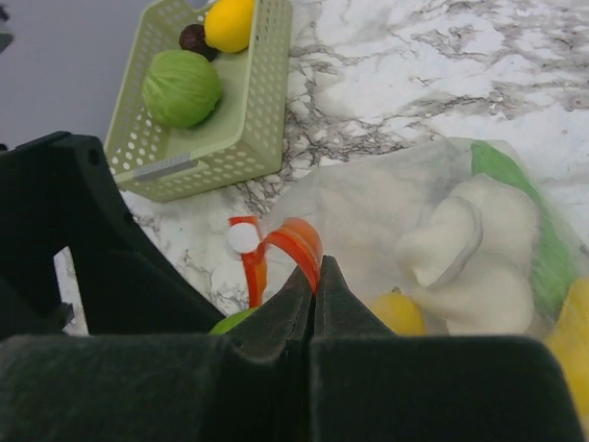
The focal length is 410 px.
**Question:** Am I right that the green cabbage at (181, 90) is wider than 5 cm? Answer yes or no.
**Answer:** yes

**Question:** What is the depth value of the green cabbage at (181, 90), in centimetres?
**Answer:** approximately 48.6 cm

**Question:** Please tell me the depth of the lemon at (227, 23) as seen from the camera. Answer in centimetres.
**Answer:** approximately 52.7 cm

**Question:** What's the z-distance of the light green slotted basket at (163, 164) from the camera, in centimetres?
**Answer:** approximately 42.1 cm

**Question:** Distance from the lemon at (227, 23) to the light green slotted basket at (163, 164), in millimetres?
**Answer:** approximately 225 mm

